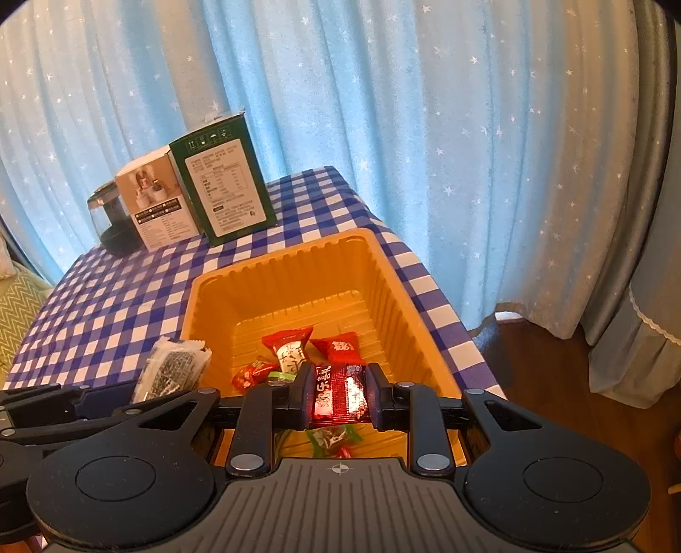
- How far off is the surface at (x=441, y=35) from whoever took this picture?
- ~514 millimeters
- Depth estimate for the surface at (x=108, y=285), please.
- ~530 millimeters
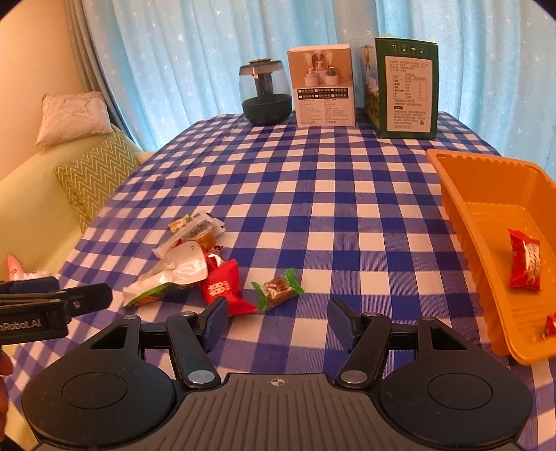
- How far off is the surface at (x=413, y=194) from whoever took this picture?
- ~318 millimeters
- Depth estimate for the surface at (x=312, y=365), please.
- ~184 millimeters
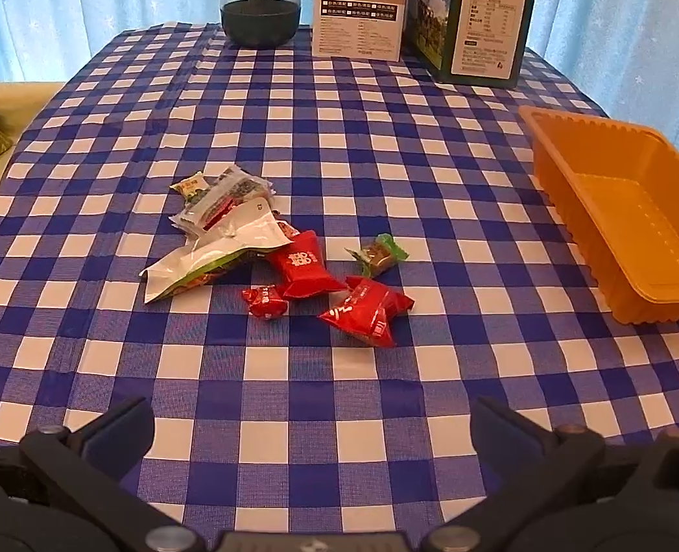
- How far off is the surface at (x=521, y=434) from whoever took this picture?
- ~100 millimeters
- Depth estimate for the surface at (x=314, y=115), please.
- ~534 millimeters
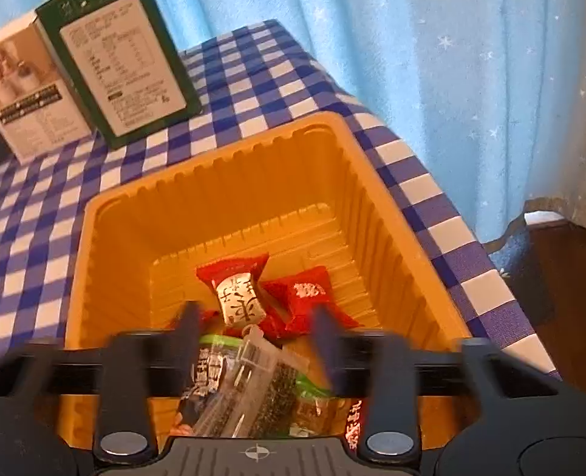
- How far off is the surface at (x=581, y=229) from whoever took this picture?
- ~1148 millimeters
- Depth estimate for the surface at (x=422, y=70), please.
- ~812 millimeters
